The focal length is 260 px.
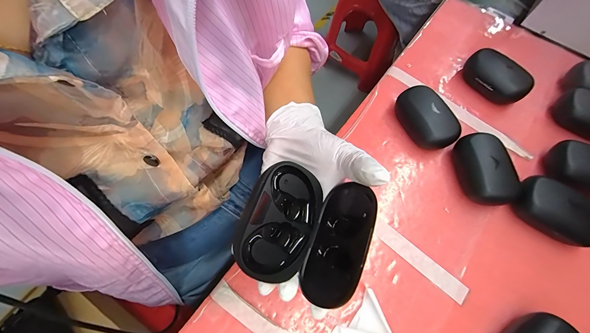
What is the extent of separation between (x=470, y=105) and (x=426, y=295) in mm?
269

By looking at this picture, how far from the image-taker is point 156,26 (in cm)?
15.7

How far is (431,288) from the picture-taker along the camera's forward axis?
0.270m

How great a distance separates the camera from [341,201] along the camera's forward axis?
0.670 ft

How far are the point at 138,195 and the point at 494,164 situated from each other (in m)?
0.351

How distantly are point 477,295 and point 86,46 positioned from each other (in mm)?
381

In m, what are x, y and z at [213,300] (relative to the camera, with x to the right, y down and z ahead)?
(-0.081, 0.133, 0.259)

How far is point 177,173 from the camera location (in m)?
0.200

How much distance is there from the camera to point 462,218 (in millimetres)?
300

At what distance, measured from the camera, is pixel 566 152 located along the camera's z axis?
0.299m

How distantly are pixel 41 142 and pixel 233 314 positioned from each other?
8.17 inches

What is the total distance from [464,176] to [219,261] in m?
0.350

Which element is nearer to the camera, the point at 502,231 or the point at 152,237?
the point at 152,237

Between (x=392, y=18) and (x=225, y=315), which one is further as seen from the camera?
(x=392, y=18)

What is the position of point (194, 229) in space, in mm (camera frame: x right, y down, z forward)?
(-128, 80, 332)

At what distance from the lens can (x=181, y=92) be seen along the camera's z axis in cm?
18.7

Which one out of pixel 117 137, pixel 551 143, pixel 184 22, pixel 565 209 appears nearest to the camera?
pixel 184 22

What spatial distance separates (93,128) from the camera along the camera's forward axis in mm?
166

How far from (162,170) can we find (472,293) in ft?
1.047

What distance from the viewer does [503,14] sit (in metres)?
0.459

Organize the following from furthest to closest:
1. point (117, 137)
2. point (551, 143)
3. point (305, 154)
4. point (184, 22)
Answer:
point (551, 143) > point (305, 154) > point (117, 137) > point (184, 22)

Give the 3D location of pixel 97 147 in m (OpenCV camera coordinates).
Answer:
(-0.134, -0.013, 0.176)

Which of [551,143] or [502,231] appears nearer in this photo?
[502,231]
